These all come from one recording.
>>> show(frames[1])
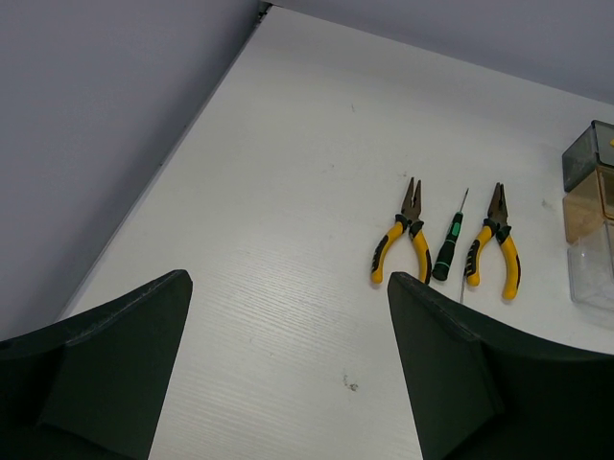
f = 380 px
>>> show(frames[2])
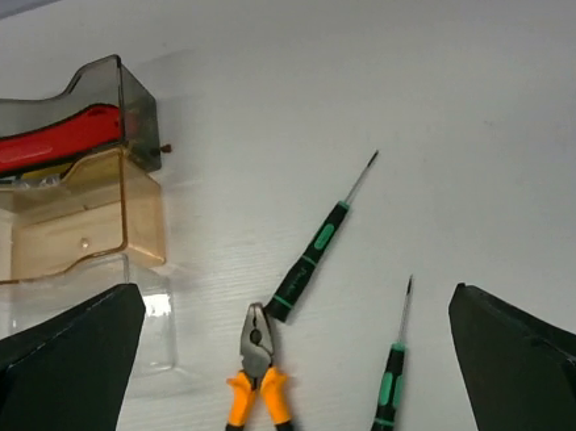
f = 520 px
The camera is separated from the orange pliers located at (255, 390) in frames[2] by 36.2cm.
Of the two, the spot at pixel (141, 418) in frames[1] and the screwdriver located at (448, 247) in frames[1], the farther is the screwdriver located at (448, 247) in frames[1].
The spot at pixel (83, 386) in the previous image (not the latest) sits 7.8cm from the camera.
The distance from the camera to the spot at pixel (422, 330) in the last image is 34.7cm.
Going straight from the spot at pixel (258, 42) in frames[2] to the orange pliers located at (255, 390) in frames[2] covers 29.0cm.
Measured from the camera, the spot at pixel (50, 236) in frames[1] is 36.8cm away.
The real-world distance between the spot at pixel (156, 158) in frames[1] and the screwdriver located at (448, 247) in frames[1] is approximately 39.0cm.
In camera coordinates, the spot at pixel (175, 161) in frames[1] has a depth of 47.1cm.
